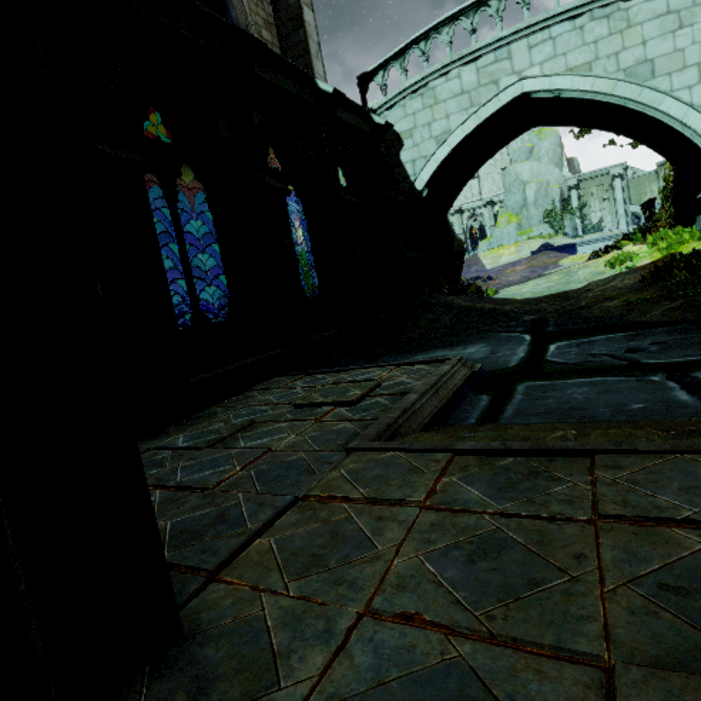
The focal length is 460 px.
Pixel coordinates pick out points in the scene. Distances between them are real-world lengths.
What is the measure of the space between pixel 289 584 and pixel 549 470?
1.59 meters

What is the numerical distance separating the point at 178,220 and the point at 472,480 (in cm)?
624

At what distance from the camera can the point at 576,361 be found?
634cm

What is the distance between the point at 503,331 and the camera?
10.2m

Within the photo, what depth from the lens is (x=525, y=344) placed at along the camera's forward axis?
27.3 feet

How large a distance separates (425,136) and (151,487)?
1289 centimetres

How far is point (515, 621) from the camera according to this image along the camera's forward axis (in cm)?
164

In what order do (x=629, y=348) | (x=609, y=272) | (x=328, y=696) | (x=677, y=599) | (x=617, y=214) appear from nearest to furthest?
(x=328, y=696) < (x=677, y=599) < (x=629, y=348) < (x=609, y=272) < (x=617, y=214)

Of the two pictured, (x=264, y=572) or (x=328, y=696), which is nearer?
(x=328, y=696)

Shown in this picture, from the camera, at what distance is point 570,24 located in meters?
11.5

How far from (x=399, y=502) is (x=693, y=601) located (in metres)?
1.31

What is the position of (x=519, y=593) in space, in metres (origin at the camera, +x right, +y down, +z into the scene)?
(0.63, 0.91, 1.78)

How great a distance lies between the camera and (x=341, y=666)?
1.57 m

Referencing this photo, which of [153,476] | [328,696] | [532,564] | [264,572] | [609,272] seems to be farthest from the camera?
[609,272]

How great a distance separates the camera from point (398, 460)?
3.16m

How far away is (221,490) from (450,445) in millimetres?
1633

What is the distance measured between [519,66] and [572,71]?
1286 millimetres

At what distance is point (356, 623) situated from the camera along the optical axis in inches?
69.4

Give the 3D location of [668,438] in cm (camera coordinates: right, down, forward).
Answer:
(201, 55, 307)

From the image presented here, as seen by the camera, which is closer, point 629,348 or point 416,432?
point 416,432

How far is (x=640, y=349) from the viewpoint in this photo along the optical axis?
6.35 m

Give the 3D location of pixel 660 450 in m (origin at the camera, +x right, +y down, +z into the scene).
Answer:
(1.68, 0.54, 2.63)
